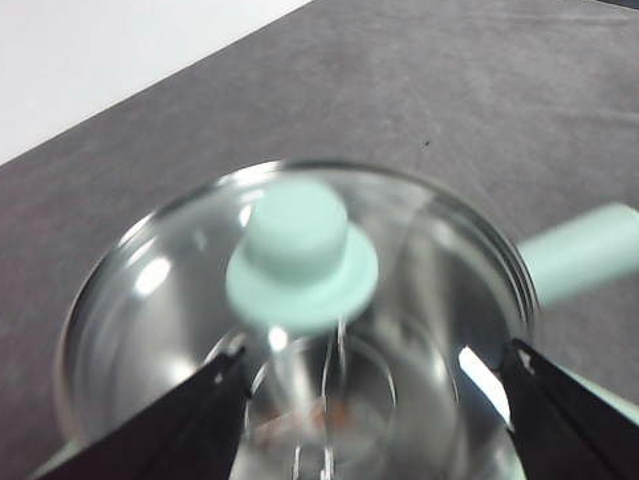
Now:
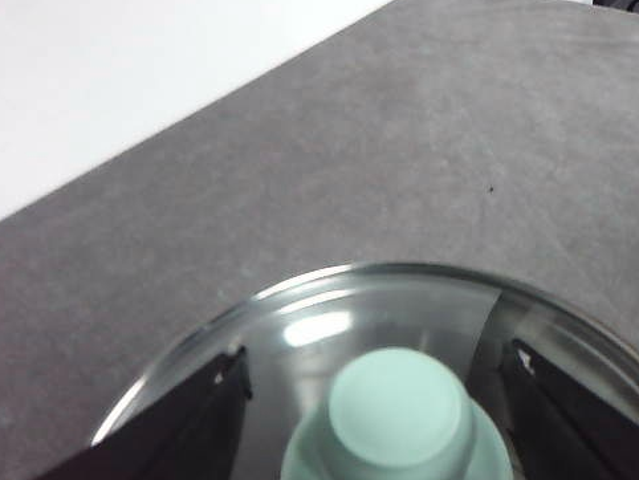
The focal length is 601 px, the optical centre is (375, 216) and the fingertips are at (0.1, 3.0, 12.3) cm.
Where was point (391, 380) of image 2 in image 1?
[296, 205]
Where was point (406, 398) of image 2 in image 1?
[304, 214]
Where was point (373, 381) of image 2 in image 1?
[284, 206]
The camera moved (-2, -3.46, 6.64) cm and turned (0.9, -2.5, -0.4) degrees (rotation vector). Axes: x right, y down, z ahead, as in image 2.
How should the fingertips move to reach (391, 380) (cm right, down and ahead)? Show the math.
Same point in image 1: (296, 205)
Lens distortion: small
With the camera's turn undone = (296, 205) rotated by (-0.9, 2.5, 0.4) degrees = (323, 214)
Parallax in y = 214 - 380 = -166 px
Pixels from centre = 214 - 216 = -2 px
Depth = (focal length * move down - pixels from centre * move ahead) / parallax = (601 * (-3.46) - (-2) * 6.64) / (-166) = (-2079.46 - (-13.28)) / (-166) = -2066.18 / (-166) = 12.4 cm
Right of the camera = (x - centre x) * depth / focal length = (391 - 375) * 12.4 / 601 = 0.3 cm
Down from the camera = (y - centre y) * depth / focal length = (380 - 216) * 12.4 / 601 = 3.4 cm
From the fingertips = (right, down, depth) - fingertips = (0.3, 3.4, 12.4) - (0.1, 3.0, 12.3) = (0.2, 0.4, 0.1) cm
If I closed now, would that point be between the fingertips? yes
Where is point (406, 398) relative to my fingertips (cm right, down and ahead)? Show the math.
Same point in image 1: (304, 214)
Lens distortion: small
With the camera's turn undone = (304, 214) rotated by (-0.9, 2.5, 0.4) degrees = (330, 223)
Parallax in y = 223 - 398 = -175 px
Pixels from centre = 223 - 216 = 7 px
Depth = (focal length * move down - pixels from centre * move ahead) / parallax = (601 * (-3.46) - 7 * 6.64) / (-175) = (-2079.46 - 46.48) / (-175) = -2125.94 / (-175) = 12.1 cm
Right of the camera = (x - centre x) * depth / focal length = (406 - 375) * 12.1 / 601 = 0.6 cm
Down from the camera = (y - centre y) * depth / focal length = (398 - 216) * 12.1 / 601 = 3.7 cm
From the fingertips = (right, down, depth) - fingertips = (0.6, 3.7, 12.1) - (0.1, 3.0, 12.3) = (0.5, 0.7, -0.2) cm
If I closed now, would that point be between the fingertips? yes
